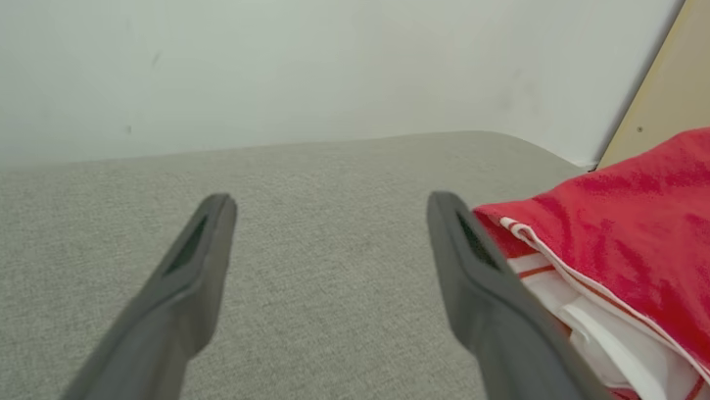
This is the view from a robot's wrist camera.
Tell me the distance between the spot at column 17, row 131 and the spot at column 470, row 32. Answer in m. ~0.732 m
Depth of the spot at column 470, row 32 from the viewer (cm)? ~87.6 cm
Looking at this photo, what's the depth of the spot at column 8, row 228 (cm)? ~26.6 cm
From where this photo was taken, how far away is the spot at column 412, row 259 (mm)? ~335 mm
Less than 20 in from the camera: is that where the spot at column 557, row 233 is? yes
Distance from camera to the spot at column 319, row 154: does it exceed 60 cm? no
